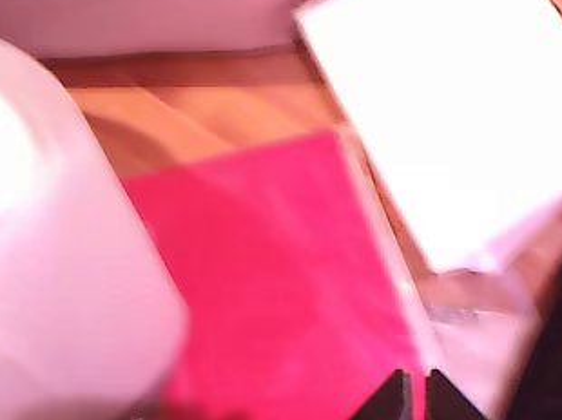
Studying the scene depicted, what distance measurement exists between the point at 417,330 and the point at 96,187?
239 mm

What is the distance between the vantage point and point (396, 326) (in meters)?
0.52

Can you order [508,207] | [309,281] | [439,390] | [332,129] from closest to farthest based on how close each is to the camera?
[439,390], [508,207], [309,281], [332,129]

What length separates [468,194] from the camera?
1.625 ft

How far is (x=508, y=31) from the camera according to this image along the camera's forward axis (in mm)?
505

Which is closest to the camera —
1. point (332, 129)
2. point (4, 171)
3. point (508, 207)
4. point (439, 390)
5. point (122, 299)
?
point (439, 390)

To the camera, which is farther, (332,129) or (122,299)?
(332,129)

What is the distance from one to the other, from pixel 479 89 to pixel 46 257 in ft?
0.92

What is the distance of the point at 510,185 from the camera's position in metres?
0.48

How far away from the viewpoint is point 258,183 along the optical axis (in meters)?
0.58

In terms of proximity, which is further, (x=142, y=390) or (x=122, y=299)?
(x=142, y=390)

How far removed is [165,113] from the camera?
24.54 inches

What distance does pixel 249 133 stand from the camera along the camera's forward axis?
0.61 metres

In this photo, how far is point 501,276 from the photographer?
53.9 centimetres

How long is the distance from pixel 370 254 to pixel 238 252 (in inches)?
3.50

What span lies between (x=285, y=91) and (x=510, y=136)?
0.647 feet

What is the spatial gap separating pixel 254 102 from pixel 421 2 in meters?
0.15

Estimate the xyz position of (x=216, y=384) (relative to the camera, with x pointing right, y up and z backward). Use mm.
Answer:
(-39, -109, -520)

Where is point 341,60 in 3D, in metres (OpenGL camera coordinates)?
(0.042, 0.103, -0.567)

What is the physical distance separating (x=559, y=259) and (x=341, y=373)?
0.17 m

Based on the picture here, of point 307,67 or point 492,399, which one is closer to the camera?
point 492,399

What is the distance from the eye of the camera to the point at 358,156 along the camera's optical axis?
589mm

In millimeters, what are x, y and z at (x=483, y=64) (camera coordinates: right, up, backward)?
(127, 93, -510)
